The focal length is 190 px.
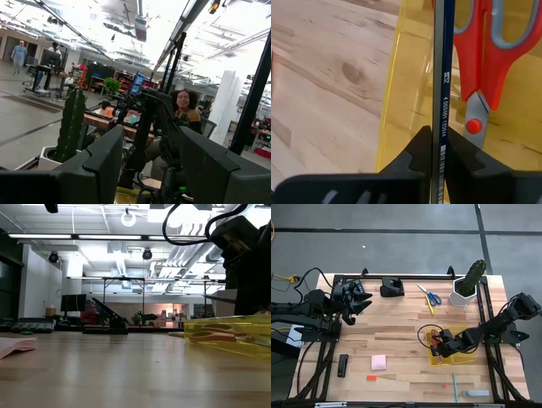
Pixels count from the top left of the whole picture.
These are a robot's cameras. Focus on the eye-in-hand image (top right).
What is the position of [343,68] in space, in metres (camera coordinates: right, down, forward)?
(-0.066, -0.035, 0.204)

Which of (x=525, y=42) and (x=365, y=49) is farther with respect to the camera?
(x=365, y=49)

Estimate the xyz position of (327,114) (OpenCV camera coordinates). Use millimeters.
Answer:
(-92, 14, 228)

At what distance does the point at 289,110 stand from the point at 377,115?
15.6 cm

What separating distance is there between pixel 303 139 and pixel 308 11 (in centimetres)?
15.9

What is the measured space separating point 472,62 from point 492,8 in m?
0.031

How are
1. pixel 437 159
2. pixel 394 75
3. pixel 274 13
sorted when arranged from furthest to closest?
1. pixel 274 13
2. pixel 394 75
3. pixel 437 159

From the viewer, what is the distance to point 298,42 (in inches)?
9.40

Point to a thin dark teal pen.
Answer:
(439, 65)

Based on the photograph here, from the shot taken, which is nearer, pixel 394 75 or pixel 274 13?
pixel 394 75

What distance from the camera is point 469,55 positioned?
0.114 meters

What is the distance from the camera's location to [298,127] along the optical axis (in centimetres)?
26.4

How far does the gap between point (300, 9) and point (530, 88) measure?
0.252 metres

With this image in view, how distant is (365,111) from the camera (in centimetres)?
19.6

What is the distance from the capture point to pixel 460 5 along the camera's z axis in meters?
0.132

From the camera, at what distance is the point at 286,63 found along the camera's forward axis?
0.846 ft

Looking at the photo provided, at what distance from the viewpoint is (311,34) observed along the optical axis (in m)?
0.224

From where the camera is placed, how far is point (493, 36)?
102 mm
